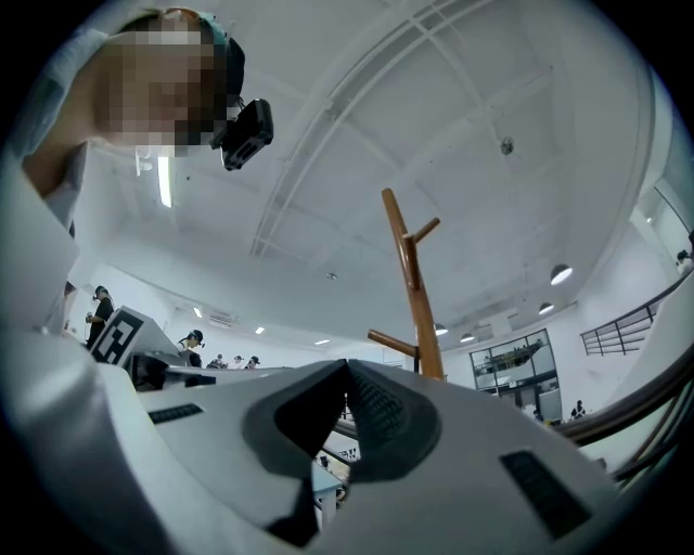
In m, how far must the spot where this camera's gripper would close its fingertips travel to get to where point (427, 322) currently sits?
0.18

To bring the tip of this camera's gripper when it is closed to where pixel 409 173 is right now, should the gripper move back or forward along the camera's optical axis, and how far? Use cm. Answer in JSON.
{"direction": "forward", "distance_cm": 194.7}

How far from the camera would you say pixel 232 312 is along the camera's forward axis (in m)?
2.73

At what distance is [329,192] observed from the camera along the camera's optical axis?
231.1 cm

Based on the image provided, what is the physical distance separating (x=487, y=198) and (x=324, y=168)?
8.910 ft

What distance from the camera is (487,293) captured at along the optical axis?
14.042 feet

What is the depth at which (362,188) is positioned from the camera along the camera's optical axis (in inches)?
89.13

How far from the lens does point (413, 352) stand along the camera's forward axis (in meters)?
0.22

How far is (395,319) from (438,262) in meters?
2.05

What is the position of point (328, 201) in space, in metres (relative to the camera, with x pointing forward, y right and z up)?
(2.434, -0.326, 1.220)

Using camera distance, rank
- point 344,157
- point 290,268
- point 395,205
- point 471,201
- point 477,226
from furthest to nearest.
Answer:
point 290,268 → point 477,226 → point 471,201 → point 344,157 → point 395,205

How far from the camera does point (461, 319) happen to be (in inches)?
211.05

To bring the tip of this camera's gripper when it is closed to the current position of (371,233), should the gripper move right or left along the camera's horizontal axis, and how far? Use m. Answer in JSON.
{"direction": "right", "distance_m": 0.431}

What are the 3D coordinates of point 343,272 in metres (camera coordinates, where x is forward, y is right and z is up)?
(3.867, -0.130, 0.133)

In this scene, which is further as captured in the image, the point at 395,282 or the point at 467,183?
the point at 395,282

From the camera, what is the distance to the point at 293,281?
11.484 feet

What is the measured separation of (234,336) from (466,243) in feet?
20.59

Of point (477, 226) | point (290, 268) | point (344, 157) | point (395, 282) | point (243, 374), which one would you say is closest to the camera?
point (243, 374)

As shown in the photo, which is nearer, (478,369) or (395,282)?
(395,282)

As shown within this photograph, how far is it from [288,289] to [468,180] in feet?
12.75

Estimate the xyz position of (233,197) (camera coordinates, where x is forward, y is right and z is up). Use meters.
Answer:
(2.147, -1.835, 1.286)

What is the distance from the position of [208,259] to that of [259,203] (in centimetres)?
171.6

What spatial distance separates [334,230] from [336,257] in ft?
2.33

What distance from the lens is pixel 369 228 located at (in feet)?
9.41

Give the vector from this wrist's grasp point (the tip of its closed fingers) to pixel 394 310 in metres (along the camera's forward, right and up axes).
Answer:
(4.576, 1.347, -0.901)

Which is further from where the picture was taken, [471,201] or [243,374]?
[471,201]

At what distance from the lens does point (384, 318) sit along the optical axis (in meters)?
4.44
